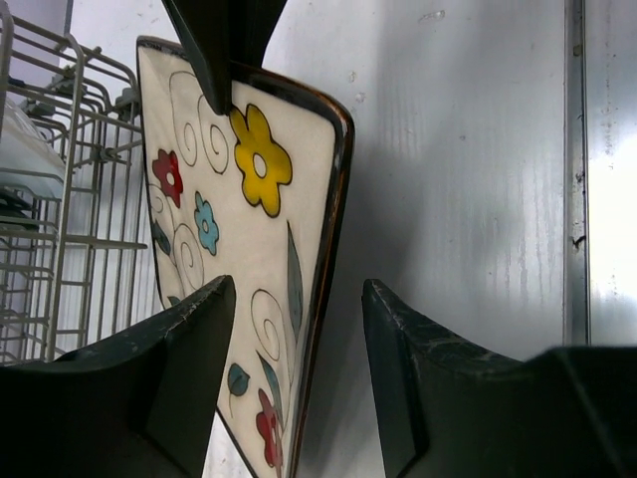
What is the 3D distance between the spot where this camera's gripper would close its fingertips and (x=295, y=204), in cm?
3.6

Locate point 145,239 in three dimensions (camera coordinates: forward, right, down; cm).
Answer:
(36.1, -15.3, -0.3)

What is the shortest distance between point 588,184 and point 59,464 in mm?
180

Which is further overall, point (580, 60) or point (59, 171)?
point (59, 171)

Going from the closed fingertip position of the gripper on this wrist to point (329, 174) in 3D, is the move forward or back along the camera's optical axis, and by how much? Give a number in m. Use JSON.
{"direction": "back", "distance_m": 0.042}

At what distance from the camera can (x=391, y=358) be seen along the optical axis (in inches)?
3.85

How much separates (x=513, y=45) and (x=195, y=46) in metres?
0.135

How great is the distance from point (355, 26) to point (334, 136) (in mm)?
162

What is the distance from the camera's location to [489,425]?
0.051 m

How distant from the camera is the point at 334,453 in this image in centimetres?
21.0

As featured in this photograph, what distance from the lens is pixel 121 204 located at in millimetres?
387

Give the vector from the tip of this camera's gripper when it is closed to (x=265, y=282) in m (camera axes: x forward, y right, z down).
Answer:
(0.011, -0.013, 0.000)

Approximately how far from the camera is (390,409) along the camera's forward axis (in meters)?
0.099

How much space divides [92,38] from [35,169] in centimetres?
29.9

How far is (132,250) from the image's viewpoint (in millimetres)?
366

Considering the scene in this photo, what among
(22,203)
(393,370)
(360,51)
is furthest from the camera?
(22,203)

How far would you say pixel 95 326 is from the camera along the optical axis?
0.407 meters

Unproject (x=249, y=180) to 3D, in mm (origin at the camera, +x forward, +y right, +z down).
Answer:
(156, -25, -25)

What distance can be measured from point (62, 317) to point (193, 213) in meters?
0.341

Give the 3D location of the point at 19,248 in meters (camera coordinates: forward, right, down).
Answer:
(0.544, -0.410, 0.008)

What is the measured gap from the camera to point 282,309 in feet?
0.493

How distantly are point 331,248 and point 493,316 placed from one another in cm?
9.2

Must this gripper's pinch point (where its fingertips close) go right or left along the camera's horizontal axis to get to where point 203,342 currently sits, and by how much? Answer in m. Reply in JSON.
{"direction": "left", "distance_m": 0.025}

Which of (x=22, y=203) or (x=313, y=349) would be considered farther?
(x=22, y=203)

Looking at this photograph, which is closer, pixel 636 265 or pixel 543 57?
pixel 636 265

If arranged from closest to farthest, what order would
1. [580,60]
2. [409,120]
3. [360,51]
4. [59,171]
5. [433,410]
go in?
[433,410]
[580,60]
[409,120]
[360,51]
[59,171]

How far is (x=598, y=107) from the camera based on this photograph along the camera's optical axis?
15.0cm
